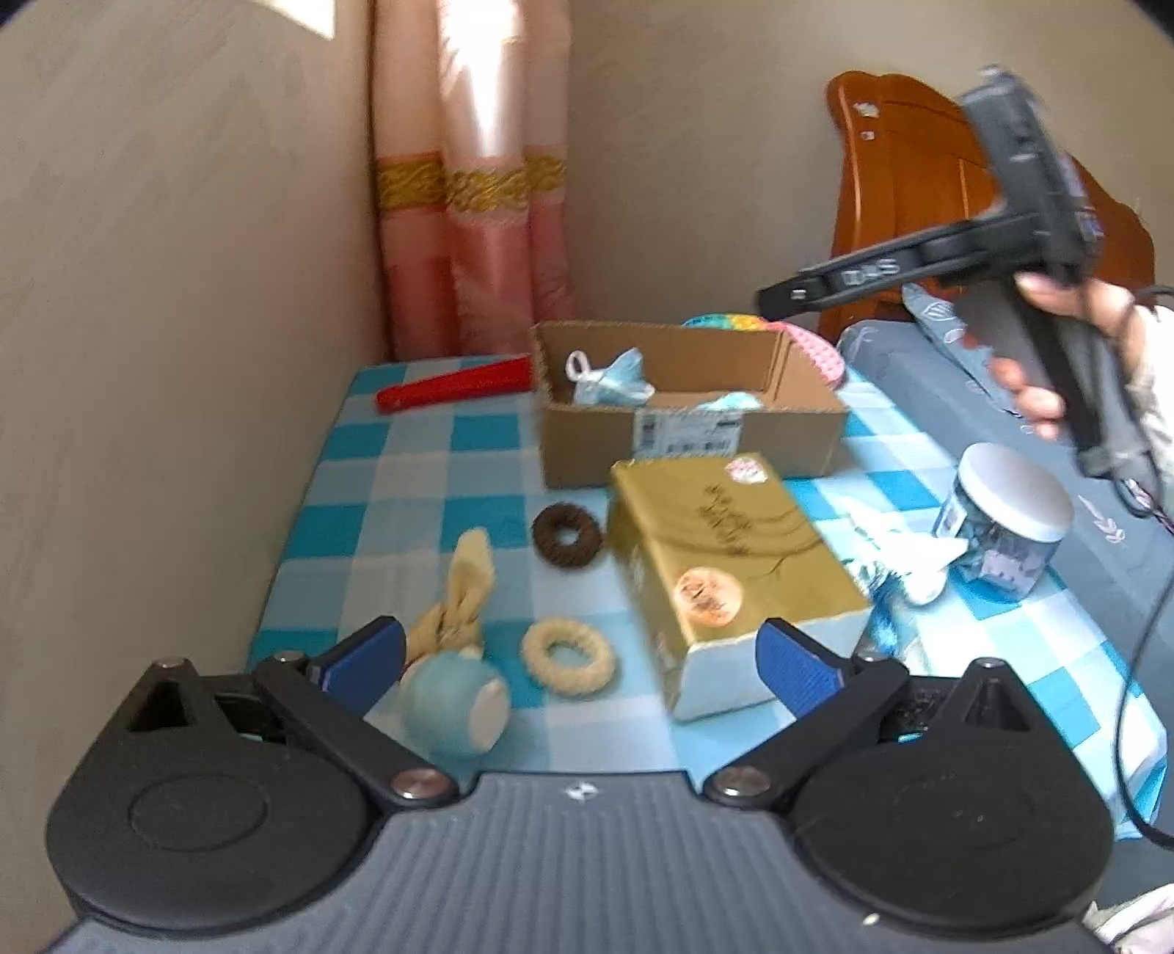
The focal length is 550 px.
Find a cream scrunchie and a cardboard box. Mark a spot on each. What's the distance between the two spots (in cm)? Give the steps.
Cream scrunchie: pixel (569, 680), depth: about 24.8 cm
Cardboard box: pixel (690, 365), depth: about 47.3 cm
Offset in the image plane: about 22.8 cm
Depth offset = 47.3 - 24.8 = 22.5 cm
Straight-line distance = sqrt(offset in the image plane^2 + depth offset^2) = sqrt(22.8^2 + 22.5^2) = 32.0 cm
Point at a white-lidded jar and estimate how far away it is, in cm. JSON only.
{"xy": [1012, 511], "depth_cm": 26.2}
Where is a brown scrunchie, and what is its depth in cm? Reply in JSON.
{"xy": [560, 518], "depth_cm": 33.8}
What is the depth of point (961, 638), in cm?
27.0
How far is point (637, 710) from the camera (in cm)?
24.6
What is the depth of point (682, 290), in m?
1.22
